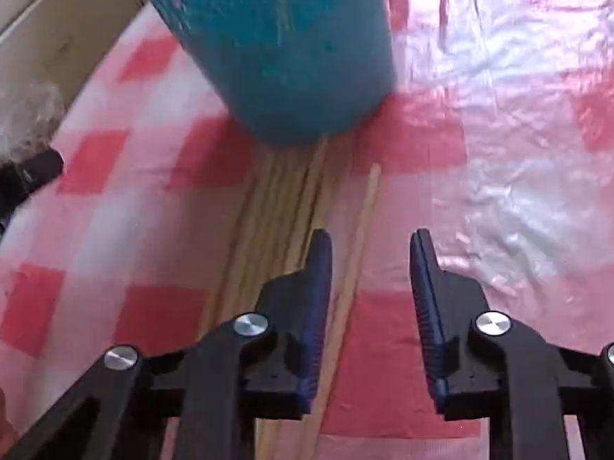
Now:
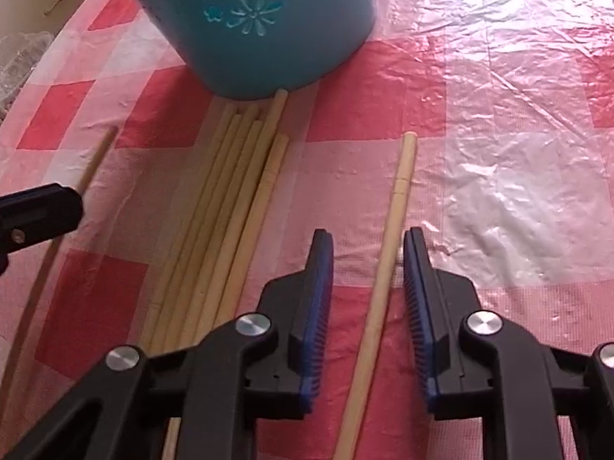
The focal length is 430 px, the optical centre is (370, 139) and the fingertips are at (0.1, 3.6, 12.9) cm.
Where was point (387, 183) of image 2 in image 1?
[421, 208]
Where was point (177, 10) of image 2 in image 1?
[229, 70]
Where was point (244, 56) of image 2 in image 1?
[290, 109]
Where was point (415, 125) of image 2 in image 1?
[441, 160]
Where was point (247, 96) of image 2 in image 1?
[290, 143]
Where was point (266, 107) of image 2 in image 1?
[310, 152]
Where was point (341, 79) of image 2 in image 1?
[374, 126]
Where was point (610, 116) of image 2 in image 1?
[598, 141]
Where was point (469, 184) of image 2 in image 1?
[491, 203]
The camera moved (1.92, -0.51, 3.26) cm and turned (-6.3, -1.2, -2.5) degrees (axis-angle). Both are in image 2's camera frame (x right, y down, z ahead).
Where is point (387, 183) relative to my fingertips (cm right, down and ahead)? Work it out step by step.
Match in image 1: (421, 208)
Lens distortion: small
Corrected for the turn = (421, 208) rotated by (6.3, 1.2, 2.5) degrees = (428, 163)
Shift in x = 428 - 387 = 41 px
Pixels from centre = 428 - 370 = 58 px
Depth = (focal length * move right - pixels from centre * move ahead) / shift = (430 * 1.92 - 58 * 3.26) / 41 = (825.6 - 189.08) / 41 = 636.52 / 41 = 15.5 cm
Right of the camera = (x - centre x) * depth / focal length = (387 - 370) * 15.5 / 430 = 0.6 cm
Down from the camera = (y - centre y) * depth / focal length = (183 - 139) * 15.5 / 430 = 1.6 cm
Offset = (right, down, depth) - fingertips = (0.6, 1.6, 15.5) - (0.1, 3.6, 12.9) = (0.5, -2.0, 2.6) cm
Between the fingers? no
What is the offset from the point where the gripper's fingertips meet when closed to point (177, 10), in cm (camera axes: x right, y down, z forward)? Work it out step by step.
Match in image 1: (229, 70)
Lens distortion: too large to triangulate
Depth by eye: about 14.6 cm
Right of the camera: about -7.3 cm
Down from the camera: about -4.9 cm
Offset = (right, down, depth) - fingertips = (-7.3, -4.9, 14.6) - (0.1, 3.6, 12.9) = (-7.4, -8.5, 1.7) cm
Between the fingers? no
